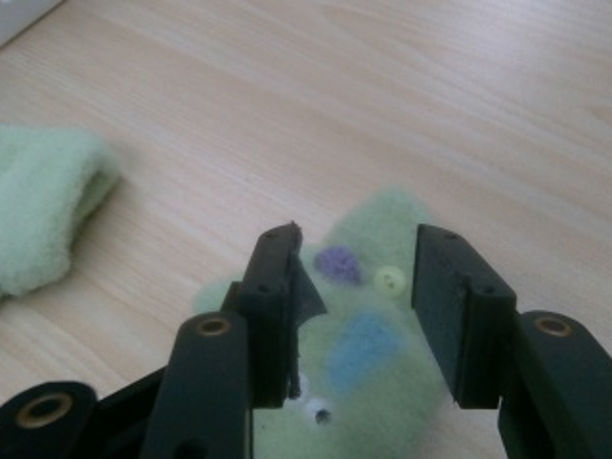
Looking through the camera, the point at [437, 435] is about 5.3 inches away.
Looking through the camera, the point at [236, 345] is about 2.5 inches away.
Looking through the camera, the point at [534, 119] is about 7.3 inches away.
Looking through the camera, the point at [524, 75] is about 7.8 inches away.
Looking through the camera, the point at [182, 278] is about 6.6 inches away.
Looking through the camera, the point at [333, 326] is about 5.9 inches away.
